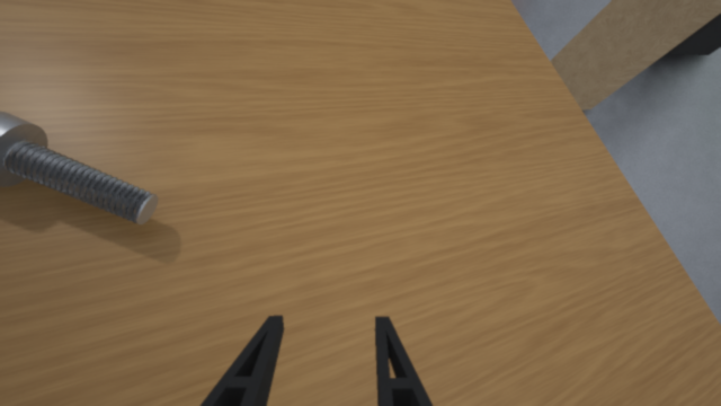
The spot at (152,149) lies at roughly 195 millimeters from the camera.
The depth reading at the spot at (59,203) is 169 millimeters.
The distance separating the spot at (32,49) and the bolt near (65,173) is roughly 98 millimeters.
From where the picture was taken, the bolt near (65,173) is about 155 millimeters away.
